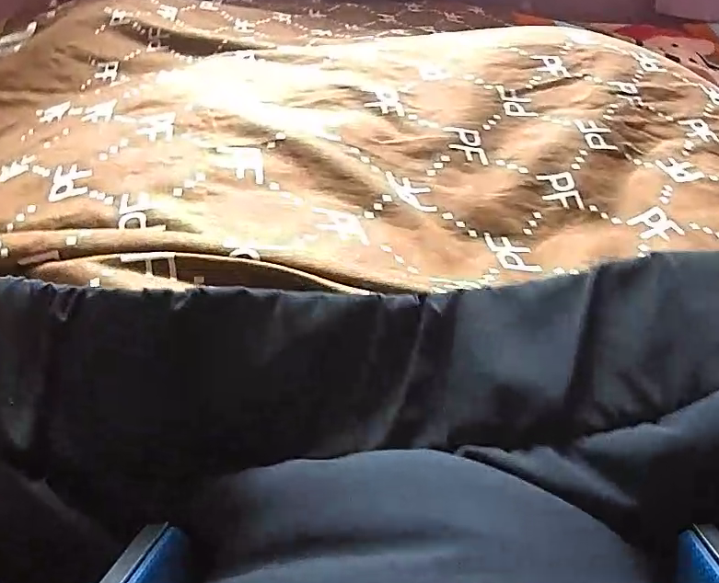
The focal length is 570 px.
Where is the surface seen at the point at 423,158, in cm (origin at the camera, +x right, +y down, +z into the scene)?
(4.0, -8.8, 36.8)

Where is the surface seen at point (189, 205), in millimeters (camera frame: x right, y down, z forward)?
(-89, -46, 287)

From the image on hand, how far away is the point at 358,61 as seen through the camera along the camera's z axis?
17.75 inches

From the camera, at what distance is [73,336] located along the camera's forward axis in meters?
0.122

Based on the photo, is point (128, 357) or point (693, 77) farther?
point (693, 77)

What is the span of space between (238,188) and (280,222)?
3.7 centimetres

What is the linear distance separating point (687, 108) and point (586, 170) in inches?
6.05

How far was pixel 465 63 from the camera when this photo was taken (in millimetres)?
447

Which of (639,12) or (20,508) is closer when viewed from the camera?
(20,508)

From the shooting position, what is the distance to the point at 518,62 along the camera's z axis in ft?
1.482

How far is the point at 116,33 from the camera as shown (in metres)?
0.593

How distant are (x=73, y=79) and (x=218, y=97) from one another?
30.8 centimetres

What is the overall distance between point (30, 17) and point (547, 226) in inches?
30.92

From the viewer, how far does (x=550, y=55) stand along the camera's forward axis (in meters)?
0.460

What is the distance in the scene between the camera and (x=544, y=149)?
0.380m

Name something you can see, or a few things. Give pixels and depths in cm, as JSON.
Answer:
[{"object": "bed", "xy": [304, 171], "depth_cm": 32.5}]

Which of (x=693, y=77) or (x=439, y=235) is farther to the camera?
(x=693, y=77)

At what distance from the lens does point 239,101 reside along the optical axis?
373mm
